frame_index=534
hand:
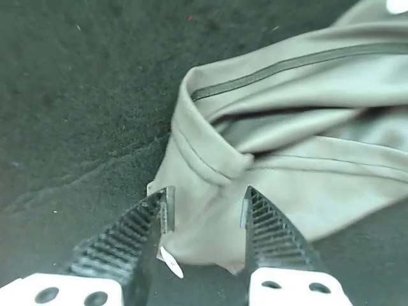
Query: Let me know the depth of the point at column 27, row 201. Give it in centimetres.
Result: 21.3 cm.
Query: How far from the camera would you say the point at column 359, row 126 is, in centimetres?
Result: 17.1 cm.
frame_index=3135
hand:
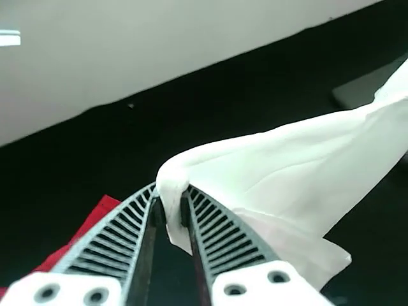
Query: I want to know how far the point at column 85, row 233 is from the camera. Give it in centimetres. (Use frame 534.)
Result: 21.5 cm.
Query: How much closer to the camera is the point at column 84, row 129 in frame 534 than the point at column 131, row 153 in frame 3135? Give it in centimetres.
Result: 31.1 cm.
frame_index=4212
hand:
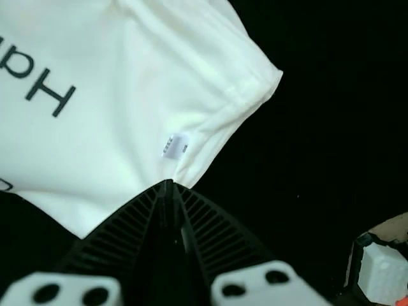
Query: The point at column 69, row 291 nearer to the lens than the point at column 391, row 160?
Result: Yes.
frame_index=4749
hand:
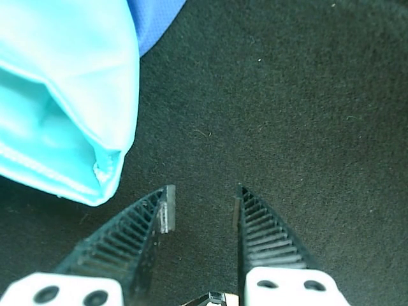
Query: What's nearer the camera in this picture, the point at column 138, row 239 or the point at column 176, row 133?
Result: The point at column 138, row 239.
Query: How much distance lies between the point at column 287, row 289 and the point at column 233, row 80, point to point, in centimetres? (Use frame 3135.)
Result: 50.4 cm.
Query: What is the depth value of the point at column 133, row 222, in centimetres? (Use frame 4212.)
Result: 10.2 cm.
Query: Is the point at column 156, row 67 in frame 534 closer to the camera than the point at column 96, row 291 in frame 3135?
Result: No.
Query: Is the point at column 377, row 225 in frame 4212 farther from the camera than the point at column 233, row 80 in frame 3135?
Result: No.
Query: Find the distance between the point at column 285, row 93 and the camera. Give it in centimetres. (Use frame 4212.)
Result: 18.7 cm.
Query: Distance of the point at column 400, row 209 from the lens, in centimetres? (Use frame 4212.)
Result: 20.3 cm.
